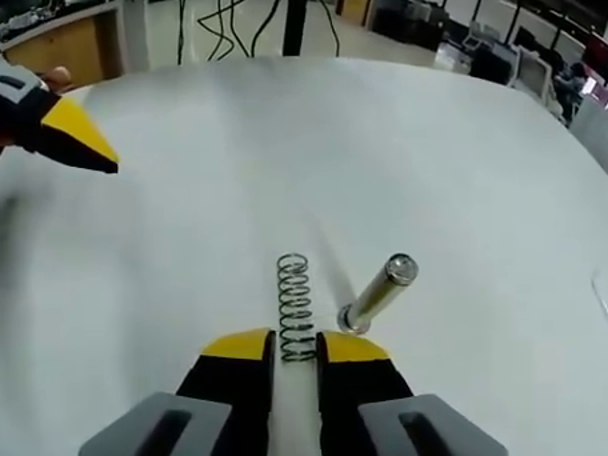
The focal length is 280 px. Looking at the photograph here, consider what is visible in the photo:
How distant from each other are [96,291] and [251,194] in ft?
0.37

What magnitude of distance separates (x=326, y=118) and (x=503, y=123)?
330mm

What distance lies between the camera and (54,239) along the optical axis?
0.13 meters

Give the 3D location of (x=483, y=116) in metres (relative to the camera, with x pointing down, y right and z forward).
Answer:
(-0.164, 0.278, 0.346)

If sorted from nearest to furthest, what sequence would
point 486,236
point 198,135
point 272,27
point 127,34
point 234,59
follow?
point 486,236 → point 198,135 → point 234,59 → point 127,34 → point 272,27

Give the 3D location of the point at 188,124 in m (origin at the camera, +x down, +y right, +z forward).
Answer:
(-0.089, -0.099, 0.218)

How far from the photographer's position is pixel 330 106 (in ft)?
0.88

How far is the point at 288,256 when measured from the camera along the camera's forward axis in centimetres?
15.5

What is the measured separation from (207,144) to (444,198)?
193mm

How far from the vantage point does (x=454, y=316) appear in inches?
5.71

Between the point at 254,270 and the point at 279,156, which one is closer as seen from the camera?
the point at 254,270

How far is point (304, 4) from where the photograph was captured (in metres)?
0.39

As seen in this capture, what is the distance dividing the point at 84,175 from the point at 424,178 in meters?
0.27

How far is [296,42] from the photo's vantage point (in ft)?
1.47

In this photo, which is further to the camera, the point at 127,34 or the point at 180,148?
the point at 127,34

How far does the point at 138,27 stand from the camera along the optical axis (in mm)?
1440

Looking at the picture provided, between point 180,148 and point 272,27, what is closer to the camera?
point 180,148

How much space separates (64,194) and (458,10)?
21.635 ft

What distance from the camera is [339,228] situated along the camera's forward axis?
0.565 ft

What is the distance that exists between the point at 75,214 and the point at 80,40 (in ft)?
6.22

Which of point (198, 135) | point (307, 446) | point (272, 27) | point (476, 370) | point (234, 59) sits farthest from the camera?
point (272, 27)

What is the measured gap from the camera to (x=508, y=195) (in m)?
0.23

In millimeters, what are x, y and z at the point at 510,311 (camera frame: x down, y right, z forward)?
(60, 142, 151)
